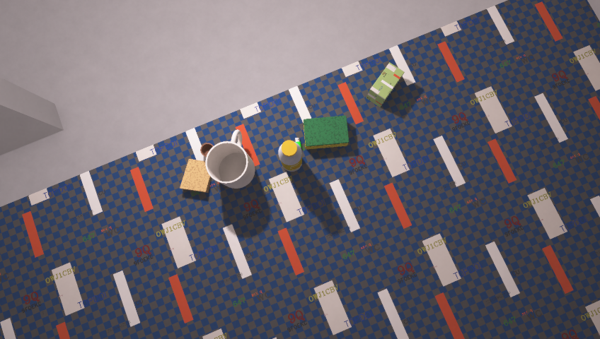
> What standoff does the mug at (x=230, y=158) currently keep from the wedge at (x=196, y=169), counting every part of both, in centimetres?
1.2 centimetres
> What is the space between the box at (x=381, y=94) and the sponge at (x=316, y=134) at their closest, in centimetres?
7.4 centimetres
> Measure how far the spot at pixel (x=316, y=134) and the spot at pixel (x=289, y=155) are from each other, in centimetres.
14.4 centimetres
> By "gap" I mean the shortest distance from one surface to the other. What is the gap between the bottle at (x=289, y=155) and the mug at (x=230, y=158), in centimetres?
6.2 centimetres
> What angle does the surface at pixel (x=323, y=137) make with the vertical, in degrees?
90°
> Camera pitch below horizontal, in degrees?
81°
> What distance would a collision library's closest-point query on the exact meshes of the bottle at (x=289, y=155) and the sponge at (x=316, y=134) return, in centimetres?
1.9 centimetres
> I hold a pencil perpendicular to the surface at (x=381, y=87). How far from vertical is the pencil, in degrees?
0°
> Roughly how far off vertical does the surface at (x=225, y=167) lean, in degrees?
90°
